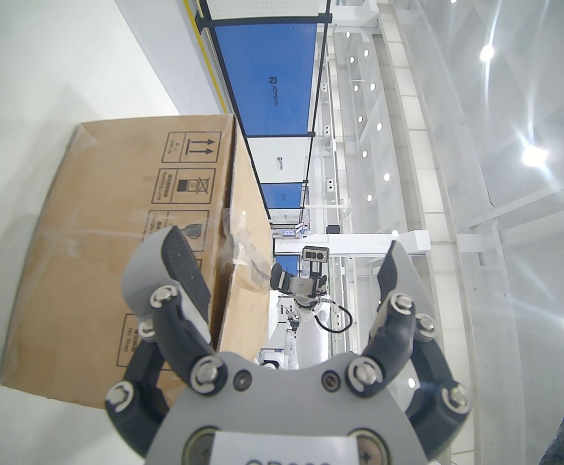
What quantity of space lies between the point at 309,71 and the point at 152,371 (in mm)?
2645

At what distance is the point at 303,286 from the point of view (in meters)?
0.477

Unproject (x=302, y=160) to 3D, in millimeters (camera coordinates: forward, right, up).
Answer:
(3473, 254, 1184)

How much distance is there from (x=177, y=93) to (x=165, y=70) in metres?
0.166

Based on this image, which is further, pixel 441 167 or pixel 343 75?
pixel 343 75

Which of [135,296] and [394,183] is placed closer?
[135,296]

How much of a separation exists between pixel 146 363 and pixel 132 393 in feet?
0.036

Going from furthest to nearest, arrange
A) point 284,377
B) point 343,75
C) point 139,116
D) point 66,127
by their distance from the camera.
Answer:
1. point 343,75
2. point 139,116
3. point 66,127
4. point 284,377

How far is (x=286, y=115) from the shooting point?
2.631 meters

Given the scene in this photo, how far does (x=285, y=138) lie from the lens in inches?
118.67

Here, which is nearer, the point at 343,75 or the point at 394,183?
the point at 394,183

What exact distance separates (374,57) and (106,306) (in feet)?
28.955

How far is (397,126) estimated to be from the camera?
5628 millimetres

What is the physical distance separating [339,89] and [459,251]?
6.534 metres

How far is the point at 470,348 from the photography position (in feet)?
13.131

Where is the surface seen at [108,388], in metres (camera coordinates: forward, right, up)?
(0.127, -0.116, -0.101)

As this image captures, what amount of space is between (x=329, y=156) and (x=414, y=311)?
765.7 centimetres

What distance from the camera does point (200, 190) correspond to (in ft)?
0.548

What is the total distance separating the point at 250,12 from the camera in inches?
64.21

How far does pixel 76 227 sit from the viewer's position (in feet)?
0.530

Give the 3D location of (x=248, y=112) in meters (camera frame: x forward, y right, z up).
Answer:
(2.611, -0.485, 1.518)

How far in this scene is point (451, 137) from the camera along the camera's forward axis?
4455 millimetres

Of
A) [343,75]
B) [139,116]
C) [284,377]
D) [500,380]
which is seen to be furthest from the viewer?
[343,75]
